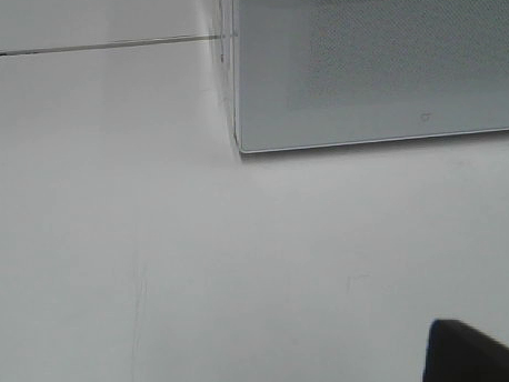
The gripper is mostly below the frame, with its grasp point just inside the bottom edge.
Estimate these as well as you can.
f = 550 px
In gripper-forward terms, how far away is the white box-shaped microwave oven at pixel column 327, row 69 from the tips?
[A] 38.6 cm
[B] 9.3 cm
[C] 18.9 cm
A
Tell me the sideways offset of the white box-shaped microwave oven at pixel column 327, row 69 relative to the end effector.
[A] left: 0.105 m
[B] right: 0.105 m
B
